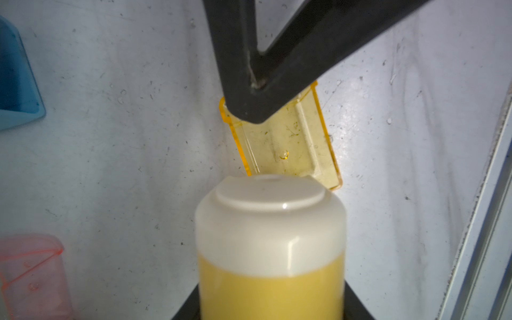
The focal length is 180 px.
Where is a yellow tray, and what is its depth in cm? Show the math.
Location: (291, 144)
Endpoints: (239, 153), (327, 131)
Size in pixels = sqrt((327 - 239)^2 + (153 - 131)^2) = 91 px
True size ≈ 5.9 cm
Depth = focal length * true size / size in pixels = 180 * 5.9 / 91 = 11.7 cm
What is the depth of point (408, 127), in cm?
12.2
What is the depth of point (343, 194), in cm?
12.4
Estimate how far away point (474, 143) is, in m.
0.125
